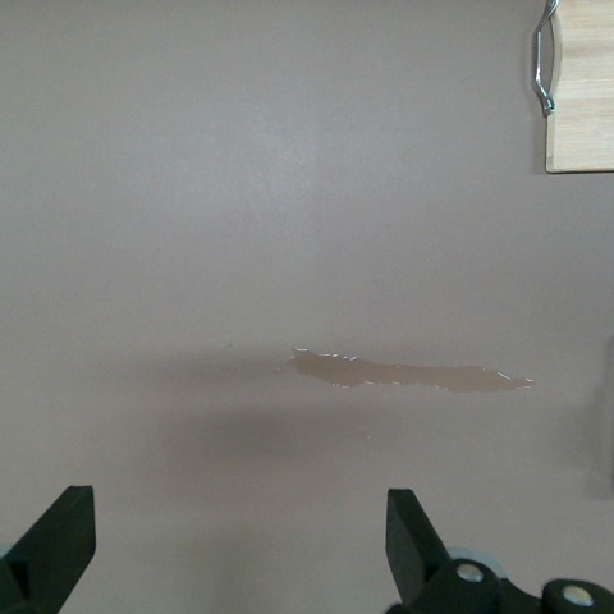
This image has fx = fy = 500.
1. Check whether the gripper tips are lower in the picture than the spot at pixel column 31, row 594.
no
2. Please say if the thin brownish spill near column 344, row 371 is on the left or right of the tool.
right
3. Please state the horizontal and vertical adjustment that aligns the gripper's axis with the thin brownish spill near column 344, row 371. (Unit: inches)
right 3.6; down 1.6
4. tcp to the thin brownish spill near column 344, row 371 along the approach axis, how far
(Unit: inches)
16.0
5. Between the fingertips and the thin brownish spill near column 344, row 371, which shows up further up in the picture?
the thin brownish spill near column 344, row 371
